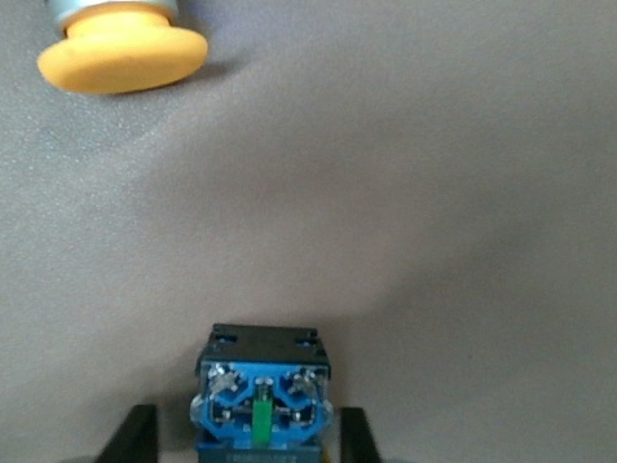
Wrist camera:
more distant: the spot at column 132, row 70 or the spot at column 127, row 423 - the spot at column 127, row 423
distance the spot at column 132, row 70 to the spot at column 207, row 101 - 0.029 meters
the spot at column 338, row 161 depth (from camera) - 0.147 meters
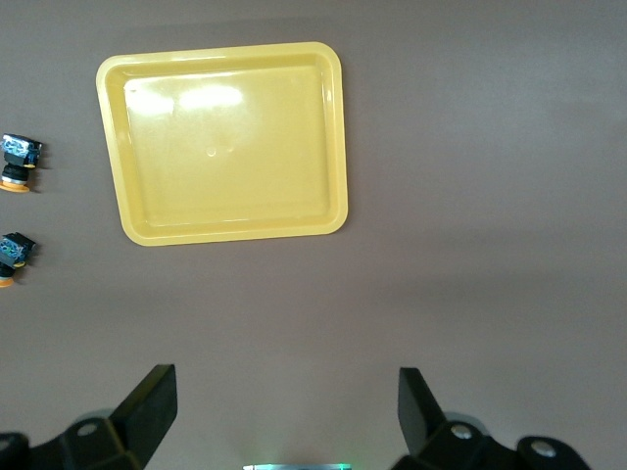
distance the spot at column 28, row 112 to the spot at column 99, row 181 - 0.134 meters
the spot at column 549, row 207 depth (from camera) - 0.588 meters
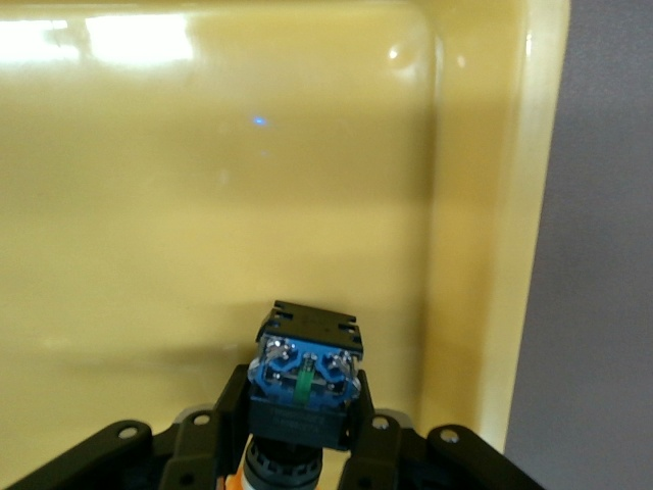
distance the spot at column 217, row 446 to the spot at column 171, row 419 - 0.074 meters
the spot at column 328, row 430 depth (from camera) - 0.132 meters
